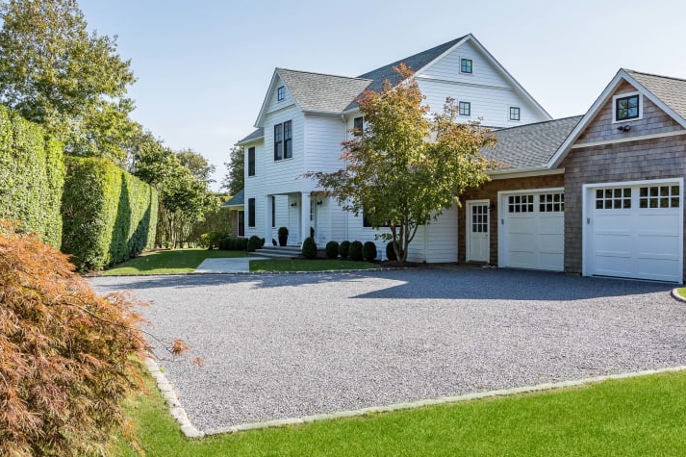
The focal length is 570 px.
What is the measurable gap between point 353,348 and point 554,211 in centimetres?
1218

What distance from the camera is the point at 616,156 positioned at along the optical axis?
1587 centimetres

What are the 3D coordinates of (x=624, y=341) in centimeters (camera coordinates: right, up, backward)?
(364, -149, -831)

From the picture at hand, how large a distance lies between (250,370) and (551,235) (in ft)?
44.7

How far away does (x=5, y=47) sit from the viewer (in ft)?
78.2

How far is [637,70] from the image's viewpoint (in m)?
15.9

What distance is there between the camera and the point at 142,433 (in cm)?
422

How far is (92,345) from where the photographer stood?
2.84 m

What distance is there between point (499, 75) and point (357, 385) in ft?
68.1

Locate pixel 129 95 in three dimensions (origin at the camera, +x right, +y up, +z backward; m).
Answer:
(-10.48, 6.48, -26.28)

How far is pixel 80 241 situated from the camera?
15053 mm

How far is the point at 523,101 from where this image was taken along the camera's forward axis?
25.0 metres

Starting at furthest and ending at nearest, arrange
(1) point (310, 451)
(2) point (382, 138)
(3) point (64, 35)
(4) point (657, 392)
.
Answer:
(3) point (64, 35) → (2) point (382, 138) → (4) point (657, 392) → (1) point (310, 451)

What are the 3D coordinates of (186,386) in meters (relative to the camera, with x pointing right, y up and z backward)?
(-1.64, -1.64, -5.71)

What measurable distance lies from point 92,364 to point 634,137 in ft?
50.6

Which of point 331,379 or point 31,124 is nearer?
point 331,379

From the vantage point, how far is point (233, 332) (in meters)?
8.38

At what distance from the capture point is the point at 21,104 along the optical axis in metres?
25.0

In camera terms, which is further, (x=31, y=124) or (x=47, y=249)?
(x=31, y=124)

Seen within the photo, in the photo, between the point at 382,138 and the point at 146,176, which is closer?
the point at 382,138

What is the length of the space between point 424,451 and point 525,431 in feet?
3.13

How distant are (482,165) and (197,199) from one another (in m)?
17.8

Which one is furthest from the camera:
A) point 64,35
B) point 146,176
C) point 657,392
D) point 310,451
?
point 146,176
